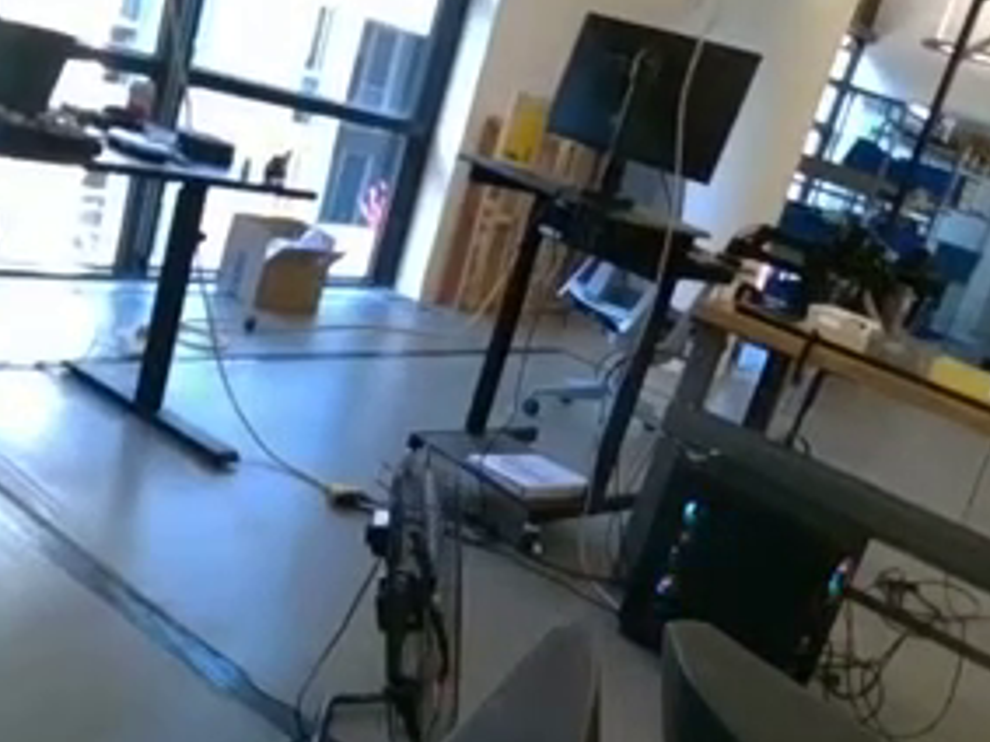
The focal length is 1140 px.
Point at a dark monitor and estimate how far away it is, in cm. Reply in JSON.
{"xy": [620, 96], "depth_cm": 306.8}
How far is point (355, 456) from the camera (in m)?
3.47
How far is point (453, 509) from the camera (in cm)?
205.8
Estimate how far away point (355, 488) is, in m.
3.23
